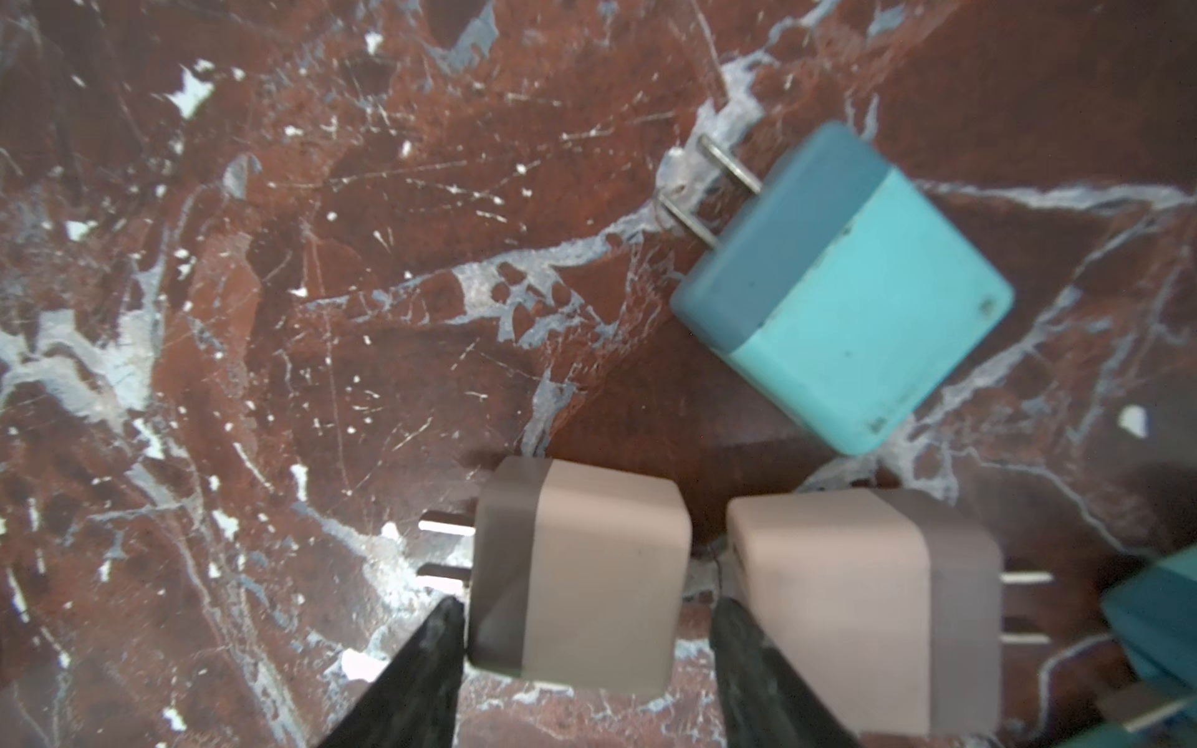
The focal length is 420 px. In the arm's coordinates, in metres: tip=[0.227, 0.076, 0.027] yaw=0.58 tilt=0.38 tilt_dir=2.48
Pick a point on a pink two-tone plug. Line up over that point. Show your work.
Pink two-tone plug: pixel (577, 569)
Where the gripper would land: (577, 617)
Error right in the picture: about 0.001 m
Error up in the picture: about 0.014 m
Picture right, in the arm's axes = (cos(yaw), sin(yaw)) = (cos(0.58), sin(0.58)) = (0.836, 0.548)
Picture up, in the arm's axes = (-sin(yaw), cos(yaw)) = (-0.548, 0.836)
Move = error right * picture right + error up * picture up = 0.001 * (0.836, 0.548) + 0.014 * (-0.548, 0.836) = (-0.007, 0.012) m
New position = tip + move = (0.227, 0.076) + (-0.007, 0.012) = (0.220, 0.088) m
Distance to move = sqrt((-0.007)^2 + 0.012^2) = 0.014 m
Lined up before moving (within 0.02 m)? 0.014 < 0.02, so yes
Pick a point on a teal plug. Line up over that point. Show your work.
Teal plug: pixel (842, 285)
Where the gripper would land: (577, 617)
Error right in the picture: about 0.049 m
Error up in the picture: about 0.067 m
Picture right, in the arm's axes = (cos(yaw), sin(yaw)) = (cos(0.58), sin(0.58)) = (0.836, 0.548)
Picture up, in the arm's axes = (-sin(yaw), cos(yaw)) = (-0.548, 0.836)
Move = error right * picture right + error up * picture up = 0.049 * (0.836, 0.548) + 0.067 * (-0.548, 0.836) = (0.004, 0.083) m
New position = tip + move = (0.227, 0.076) + (0.004, 0.083) = (0.231, 0.159) m
Distance to move = sqrt(0.004^2 + 0.083^2) = 0.083 m
Lined up before moving (within 0.02 m)? 0.083 >= 0.02, so no
